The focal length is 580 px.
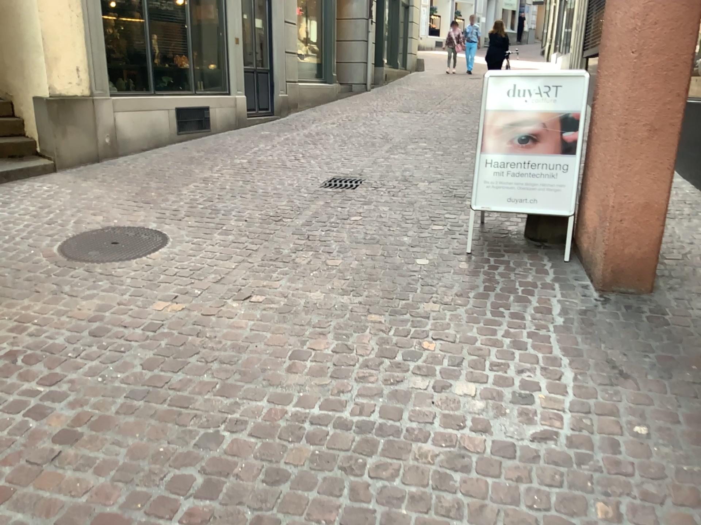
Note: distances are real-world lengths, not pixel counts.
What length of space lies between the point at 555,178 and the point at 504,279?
75cm

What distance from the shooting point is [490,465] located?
77.8 inches

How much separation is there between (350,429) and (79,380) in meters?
1.24

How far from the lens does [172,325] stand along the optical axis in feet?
9.86

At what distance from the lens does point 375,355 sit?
2.66 m

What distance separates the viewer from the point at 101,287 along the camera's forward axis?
344 cm

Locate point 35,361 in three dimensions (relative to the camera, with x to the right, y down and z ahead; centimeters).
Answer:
(-142, 45, 267)

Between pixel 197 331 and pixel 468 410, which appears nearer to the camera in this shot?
pixel 468 410

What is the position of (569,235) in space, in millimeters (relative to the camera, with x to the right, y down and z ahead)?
(1427, -176, 3684)

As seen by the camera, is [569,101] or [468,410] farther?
[569,101]

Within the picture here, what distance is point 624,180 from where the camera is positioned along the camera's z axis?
119 inches

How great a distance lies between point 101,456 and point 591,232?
263 centimetres

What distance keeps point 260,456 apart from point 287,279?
5.27 feet

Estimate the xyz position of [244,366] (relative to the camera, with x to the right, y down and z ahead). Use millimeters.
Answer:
(-455, 468, 2617)

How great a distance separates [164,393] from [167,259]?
62.6 inches

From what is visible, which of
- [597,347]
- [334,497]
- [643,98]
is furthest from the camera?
[643,98]

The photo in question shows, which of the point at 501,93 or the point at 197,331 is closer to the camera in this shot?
the point at 197,331

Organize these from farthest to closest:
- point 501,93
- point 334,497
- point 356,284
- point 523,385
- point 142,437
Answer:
1. point 501,93
2. point 356,284
3. point 523,385
4. point 142,437
5. point 334,497

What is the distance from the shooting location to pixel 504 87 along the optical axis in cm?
367

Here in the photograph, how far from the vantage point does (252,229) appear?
440 centimetres

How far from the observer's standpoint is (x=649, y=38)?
2850mm

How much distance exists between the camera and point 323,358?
105 inches

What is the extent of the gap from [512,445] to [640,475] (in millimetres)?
412
